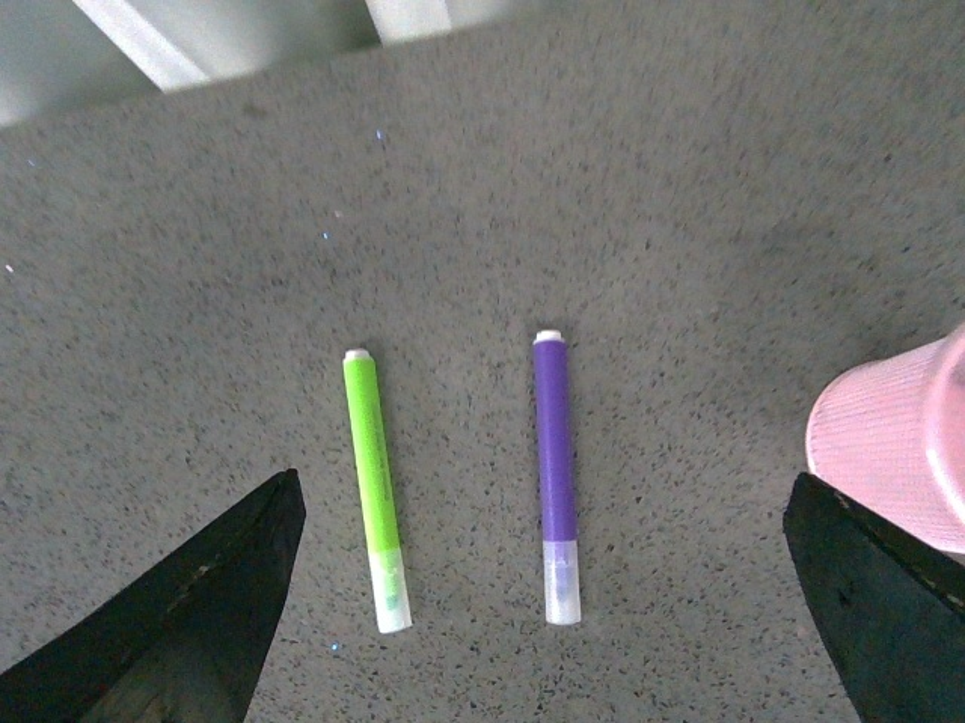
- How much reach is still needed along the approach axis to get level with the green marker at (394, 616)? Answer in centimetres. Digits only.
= 10.1
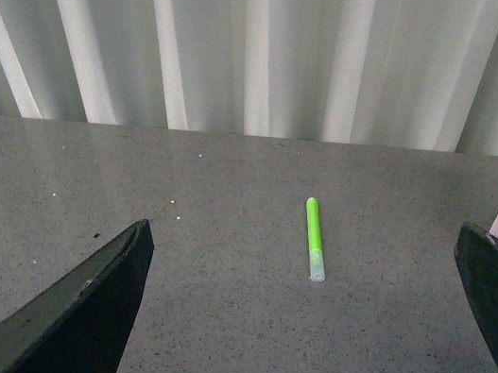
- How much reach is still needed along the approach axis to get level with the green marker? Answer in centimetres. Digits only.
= 24.9
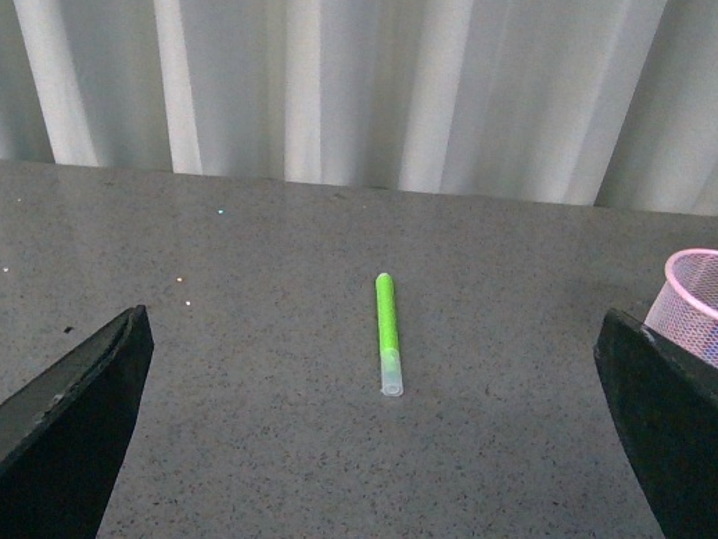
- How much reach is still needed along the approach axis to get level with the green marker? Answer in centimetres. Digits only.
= 23.3
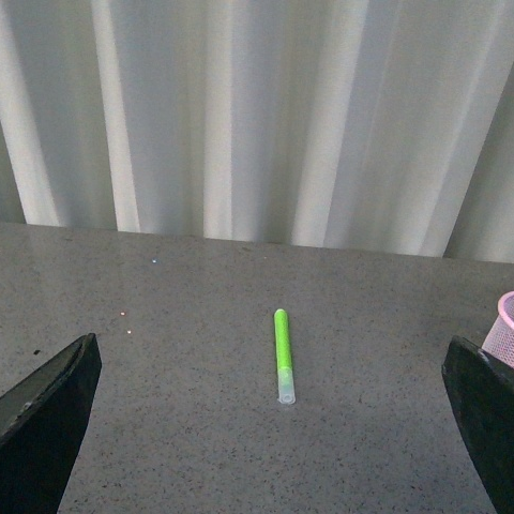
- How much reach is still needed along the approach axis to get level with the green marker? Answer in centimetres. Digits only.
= 24.4
